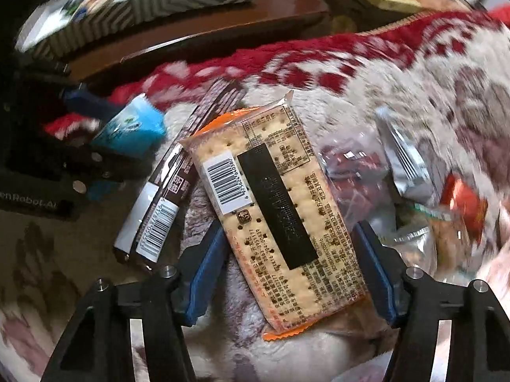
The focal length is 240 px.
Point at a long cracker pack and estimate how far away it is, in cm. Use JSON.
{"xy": [267, 188], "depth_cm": 10.7}
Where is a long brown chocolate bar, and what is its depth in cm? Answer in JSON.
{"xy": [145, 229], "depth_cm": 10.4}
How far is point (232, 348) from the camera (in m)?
0.109
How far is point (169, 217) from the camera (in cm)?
11.2
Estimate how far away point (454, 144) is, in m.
0.215
